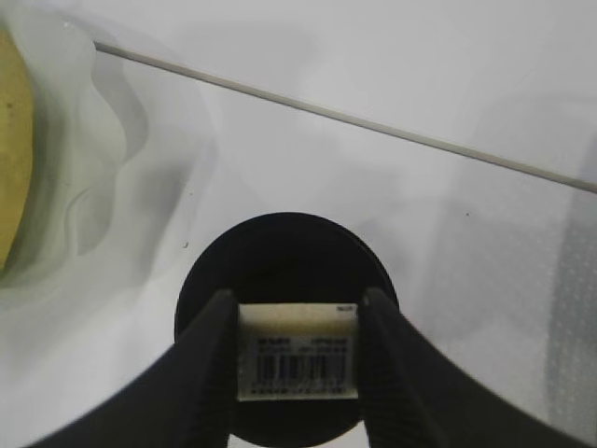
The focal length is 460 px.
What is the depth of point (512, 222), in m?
0.28
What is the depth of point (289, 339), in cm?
11.0
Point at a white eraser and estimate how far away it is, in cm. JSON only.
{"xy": [299, 352], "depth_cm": 11.0}
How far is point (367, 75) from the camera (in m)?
0.31
